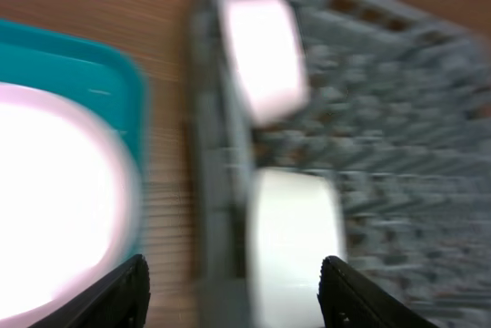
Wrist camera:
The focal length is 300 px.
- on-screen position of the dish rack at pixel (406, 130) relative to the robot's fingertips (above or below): Above
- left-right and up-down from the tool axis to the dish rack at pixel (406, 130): Right by 25 cm; down by 6 cm
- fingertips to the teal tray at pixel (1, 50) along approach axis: 20 cm
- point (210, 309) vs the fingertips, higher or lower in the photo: Lower
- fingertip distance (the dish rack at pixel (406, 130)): 42 cm
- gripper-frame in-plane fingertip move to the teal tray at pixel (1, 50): Left by 21 cm; up by 5 cm
